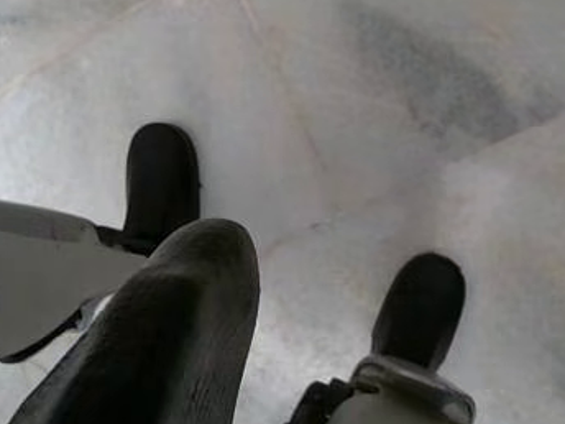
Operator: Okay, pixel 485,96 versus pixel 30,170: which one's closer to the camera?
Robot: pixel 485,96
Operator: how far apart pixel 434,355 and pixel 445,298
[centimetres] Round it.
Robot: 5 centimeters
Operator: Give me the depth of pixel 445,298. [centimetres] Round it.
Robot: 61 centimeters
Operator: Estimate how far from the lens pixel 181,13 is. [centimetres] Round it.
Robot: 65 centimeters
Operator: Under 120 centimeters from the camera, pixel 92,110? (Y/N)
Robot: Y
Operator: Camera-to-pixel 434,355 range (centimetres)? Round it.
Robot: 60 centimeters
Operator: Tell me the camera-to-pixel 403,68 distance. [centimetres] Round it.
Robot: 61 centimeters
